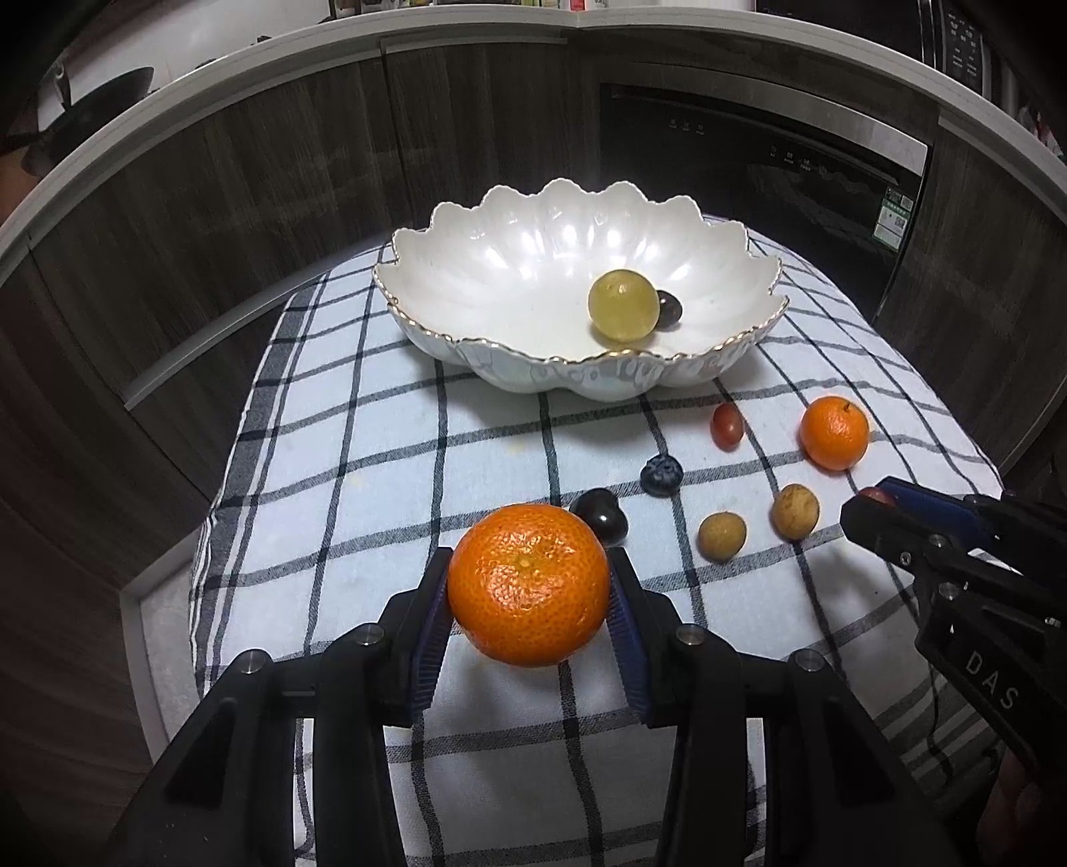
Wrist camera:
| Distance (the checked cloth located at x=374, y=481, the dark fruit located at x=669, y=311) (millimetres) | 223 |
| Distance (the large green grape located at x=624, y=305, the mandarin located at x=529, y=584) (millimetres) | 199 |
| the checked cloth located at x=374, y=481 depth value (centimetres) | 21.5 |
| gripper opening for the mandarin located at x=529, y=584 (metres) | 0.040 |
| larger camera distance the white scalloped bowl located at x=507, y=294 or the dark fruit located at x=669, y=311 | white scalloped bowl |
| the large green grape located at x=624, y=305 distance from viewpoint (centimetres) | 23.7 |
